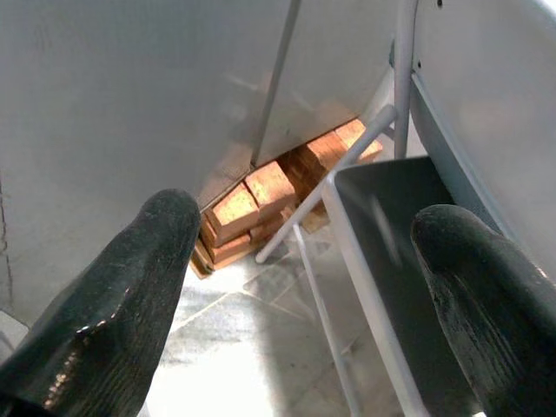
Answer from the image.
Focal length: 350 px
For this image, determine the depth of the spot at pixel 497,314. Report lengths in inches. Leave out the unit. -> 2.6
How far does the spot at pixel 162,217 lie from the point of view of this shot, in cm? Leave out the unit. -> 8.1
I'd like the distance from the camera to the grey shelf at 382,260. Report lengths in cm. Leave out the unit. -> 47.7
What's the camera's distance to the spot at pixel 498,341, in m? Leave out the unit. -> 0.065
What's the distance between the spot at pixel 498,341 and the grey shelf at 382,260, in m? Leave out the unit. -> 0.428
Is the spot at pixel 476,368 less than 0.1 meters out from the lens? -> Yes
